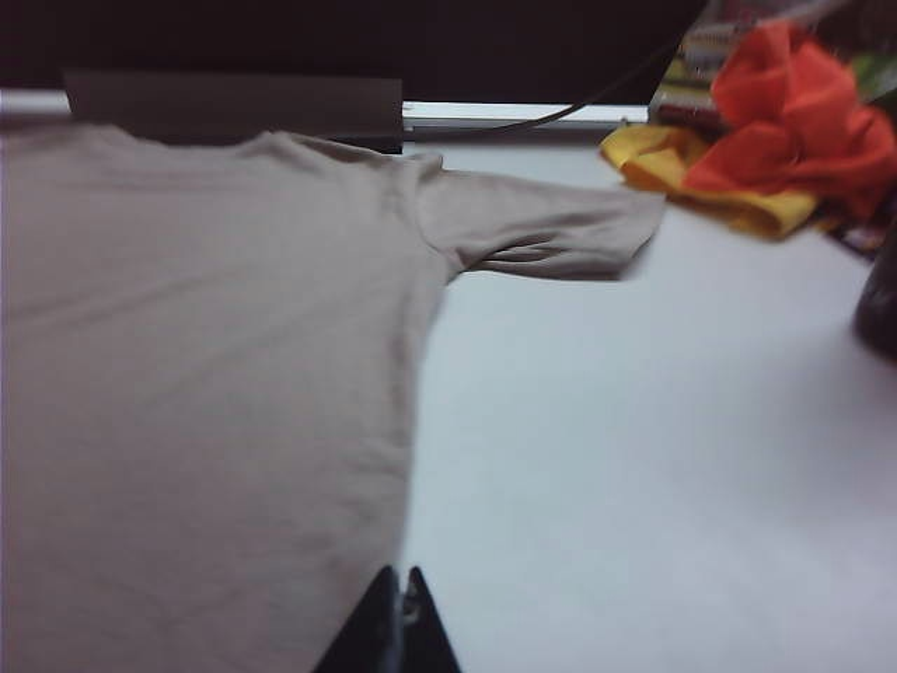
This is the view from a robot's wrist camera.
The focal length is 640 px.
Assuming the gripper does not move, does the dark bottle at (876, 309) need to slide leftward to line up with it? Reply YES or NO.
YES
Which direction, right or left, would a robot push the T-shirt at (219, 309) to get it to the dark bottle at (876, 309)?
right
